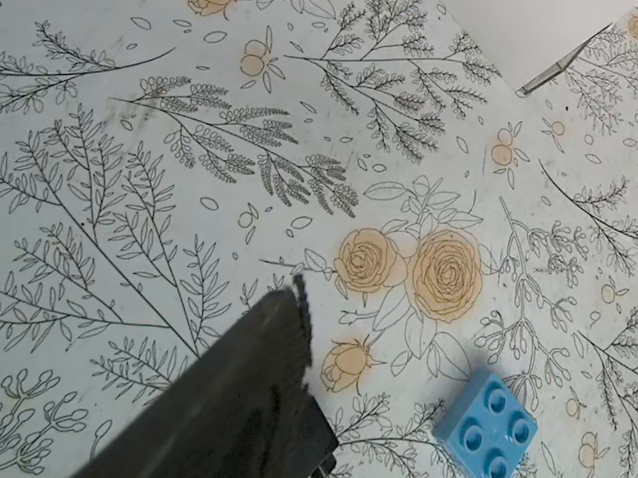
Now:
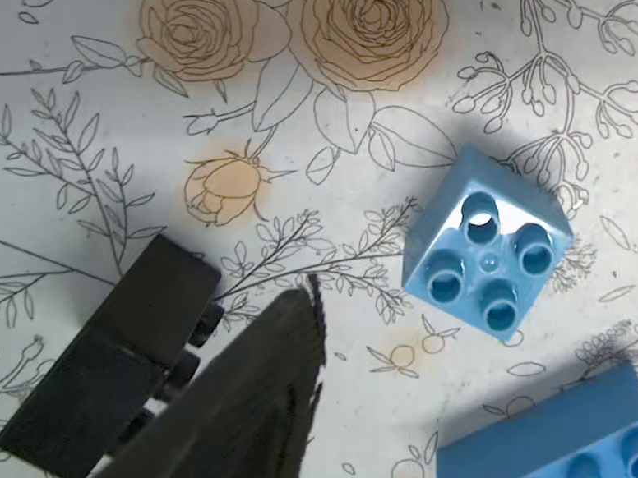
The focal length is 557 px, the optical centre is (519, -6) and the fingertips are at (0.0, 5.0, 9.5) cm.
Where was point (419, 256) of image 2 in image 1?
[457, 422]
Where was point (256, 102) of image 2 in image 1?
[379, 311]
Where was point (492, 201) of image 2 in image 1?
[502, 389]
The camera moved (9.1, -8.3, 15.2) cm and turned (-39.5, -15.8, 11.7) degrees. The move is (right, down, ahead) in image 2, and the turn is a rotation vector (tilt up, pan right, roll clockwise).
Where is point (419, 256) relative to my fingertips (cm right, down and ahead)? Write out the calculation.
In image 1: (457, 422)
Lens distortion: small
Corrected for the turn = (457, 422) rotated by (39.5, 15.8, -11.7) degrees = (650, -33)
Shift in y = -33 - 256 = -289 px
Pixels from centre = -33 - (-6) = -27 px
Depth = (focal length × move down - pixels from centre × move ahead) / shift = (557 × (-8.3) - (-27) × 15.2) / (-289) = (-4623.1 - (-410.4)) / (-289) = -4212.7 / (-289) = 14.6 cm
Right of the camera ≈ -2.6 cm
Down from the camera ≈ 6.4 cm
From the fingertips = (right, down, depth) - fingertips = (-2.6, 6.4, 14.6) - (0.0, 5.0, 9.5) = (-2.6, 1.4, 5.1) cm
Between the fingers? no
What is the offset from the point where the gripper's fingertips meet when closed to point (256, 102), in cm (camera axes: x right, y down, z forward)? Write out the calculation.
In image 1: (379, 311)
Lens distortion: small
Corrected for the turn = (379, 311) rotated by (39.5, 15.8, -11.7) degrees = (568, -101)
Shift in x = 568 - 256 = 312 px
Pixels from centre = 568 - 519 = 49 px
Depth = (focal length × move right - pixels from centre × move ahead) / shift = (557 × 9.1 - 49 × 15.2) / 312 = (5068.7 - 744.8) / 312 = 4323.9 / 312 = 13.9 cm
Right of the camera ≈ -6.5 cm
Down from the camera ≈ 2.5 cm
From the fingertips = (right, down, depth) - fingertips = (-6.5, 2.5, 13.9) - (0.0, 5.0, 9.5) = (-6.5, -2.5, 4.4) cm
Between the fingers? no
